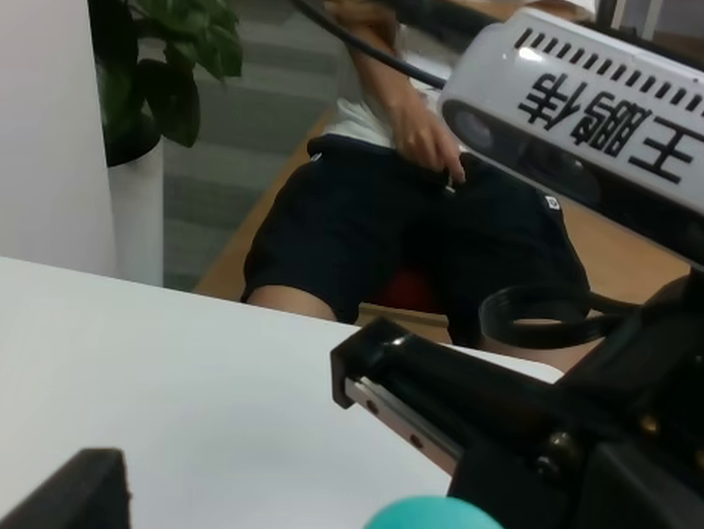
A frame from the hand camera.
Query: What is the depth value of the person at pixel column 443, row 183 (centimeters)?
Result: 113.7 cm
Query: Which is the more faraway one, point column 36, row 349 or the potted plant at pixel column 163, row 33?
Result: the potted plant at pixel column 163, row 33
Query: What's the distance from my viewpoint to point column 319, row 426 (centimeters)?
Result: 60.3 cm
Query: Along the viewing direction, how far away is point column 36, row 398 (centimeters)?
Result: 60.6 cm
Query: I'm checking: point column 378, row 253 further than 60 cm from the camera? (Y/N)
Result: Y
